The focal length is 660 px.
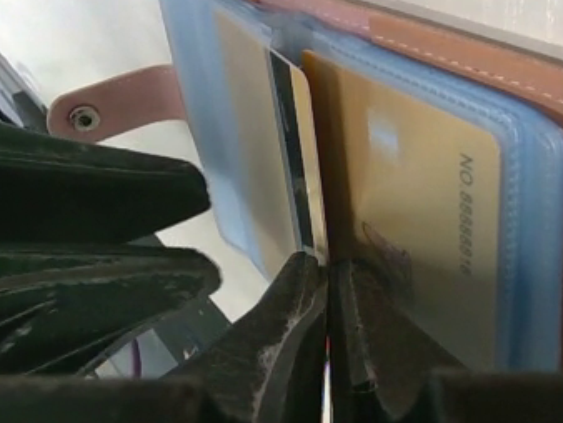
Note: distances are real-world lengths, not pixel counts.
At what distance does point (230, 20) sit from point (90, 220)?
6.9 centimetres

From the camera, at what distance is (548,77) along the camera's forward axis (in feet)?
0.288

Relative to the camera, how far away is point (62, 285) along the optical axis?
0.501 feet

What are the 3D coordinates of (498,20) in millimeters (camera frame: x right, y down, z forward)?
(33, -29, 94)

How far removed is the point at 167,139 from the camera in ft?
0.856

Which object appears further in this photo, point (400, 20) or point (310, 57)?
point (310, 57)

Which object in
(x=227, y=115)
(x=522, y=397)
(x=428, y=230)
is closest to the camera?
(x=522, y=397)

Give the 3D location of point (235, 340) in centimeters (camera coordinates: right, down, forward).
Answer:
(-0.6, 1.8, 9.1)

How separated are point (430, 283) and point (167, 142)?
15.9 centimetres

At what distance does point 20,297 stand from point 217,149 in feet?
0.235

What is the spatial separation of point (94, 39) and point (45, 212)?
0.454 feet

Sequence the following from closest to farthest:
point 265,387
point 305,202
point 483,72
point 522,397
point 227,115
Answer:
point 522,397 < point 265,387 < point 483,72 < point 305,202 < point 227,115

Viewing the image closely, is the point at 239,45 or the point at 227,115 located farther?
the point at 227,115

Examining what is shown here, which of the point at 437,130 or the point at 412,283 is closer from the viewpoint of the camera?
the point at 437,130

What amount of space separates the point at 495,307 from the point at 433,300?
0.058 ft

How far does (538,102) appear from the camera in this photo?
90 mm

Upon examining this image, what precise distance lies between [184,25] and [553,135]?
4.63 inches

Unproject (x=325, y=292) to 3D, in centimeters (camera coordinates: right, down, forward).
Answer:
(0.9, 1.6, 12.7)

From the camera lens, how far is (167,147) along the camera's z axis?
266 mm

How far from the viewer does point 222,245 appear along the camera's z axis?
26.3 cm

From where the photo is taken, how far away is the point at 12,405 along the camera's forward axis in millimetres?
34

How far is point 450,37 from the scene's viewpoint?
10.1cm

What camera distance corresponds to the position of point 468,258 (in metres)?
0.113
